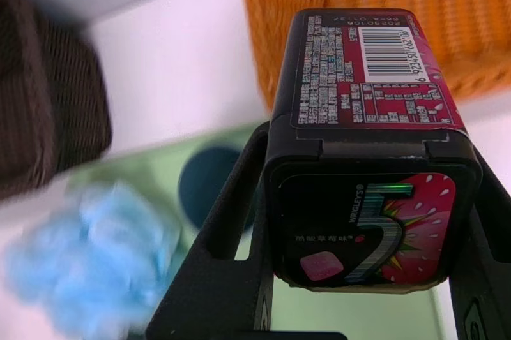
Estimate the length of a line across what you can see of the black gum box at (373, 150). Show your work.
Real span: about 4.3 cm
Edges: (267, 148), (474, 152)
Apparent span = sqrt((474 - 267)^2 + (152 - 148)^2) = 207 px
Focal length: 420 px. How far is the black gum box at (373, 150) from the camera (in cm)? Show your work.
Distance = focal length * real span / apparent span = 420 * 4.3 / 207 = 8.7 cm
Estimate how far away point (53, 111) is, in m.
0.363
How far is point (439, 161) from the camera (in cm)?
8.4
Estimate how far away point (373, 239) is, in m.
0.097
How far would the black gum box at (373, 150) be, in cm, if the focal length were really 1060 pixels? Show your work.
Distance = focal length * real span / apparent span = 1060 * 4.3 / 207 = 22.0 cm
